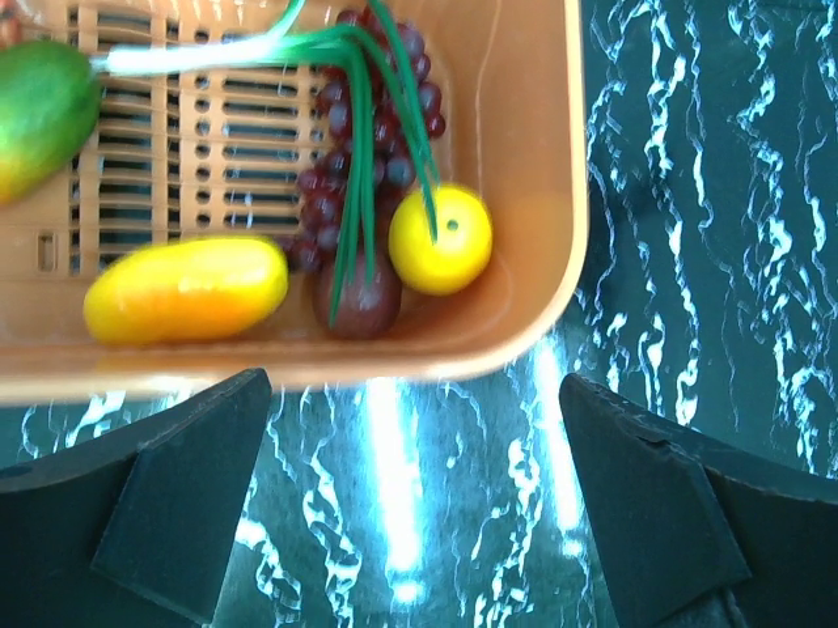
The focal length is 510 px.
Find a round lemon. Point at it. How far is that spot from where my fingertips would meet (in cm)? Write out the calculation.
Where the fingertips would meet: pixel (414, 385), depth ≈ 14.9 cm
Round lemon: pixel (441, 240), depth ≈ 28.3 cm
Ahead = object depth - fingertip depth = 28.3 - 14.9 = 13.4 cm
Right of the fingertips ≈ 1.4 cm
Down from the fingertips ≈ -6.3 cm
Straight-line distance = √(ahead² + right² + down²) = √(13.4² + 1.4² + (-6.3)²) = 14.9 cm
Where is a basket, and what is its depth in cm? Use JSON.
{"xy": [524, 308], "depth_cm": 26.2}
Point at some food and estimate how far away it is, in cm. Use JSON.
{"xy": [380, 157], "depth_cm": 32.6}
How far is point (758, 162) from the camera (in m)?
0.498
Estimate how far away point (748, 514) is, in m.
0.066
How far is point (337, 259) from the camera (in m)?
0.300
